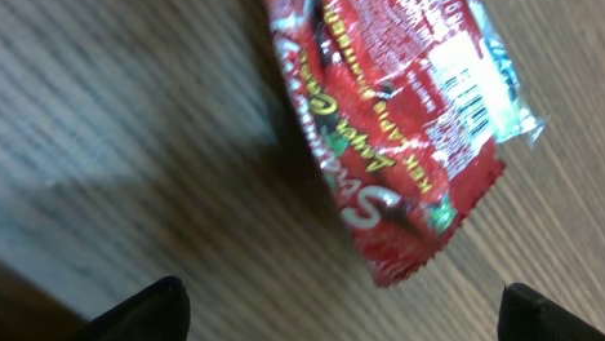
Operator: the depth at point (280, 286)?
Robot: 13.2 centimetres
Operator: Which one's further back, point (365, 31) or point (319, 333)?
Robot: point (319, 333)
Operator: Less than 30 centimetres from the camera: is that where point (285, 258) is? Return a boolean.
Robot: true
Operator: I want to know how far point (443, 218) is from the camera.
Robot: 11.0 centimetres
Operator: How far is point (249, 335) from me, looking through this camera?
Robot: 13.2 centimetres
Operator: Could you tell me how far apart point (443, 218) and point (319, 333) really are?
Robot: 5.9 centimetres
Operator: i need the depth for point (545, 269)
Robot: 15.9 centimetres
